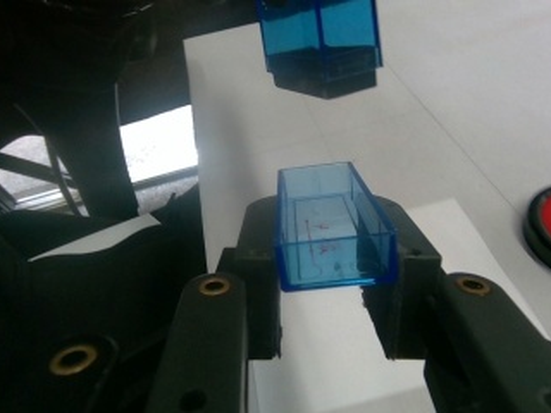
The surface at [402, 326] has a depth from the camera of 7.7 cm.
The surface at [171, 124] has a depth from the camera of 139.7 cm.
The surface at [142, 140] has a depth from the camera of 137.5 cm.
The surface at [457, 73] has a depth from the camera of 33.7 cm.
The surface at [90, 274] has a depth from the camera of 26.2 cm.
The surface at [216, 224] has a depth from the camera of 26.7 cm.
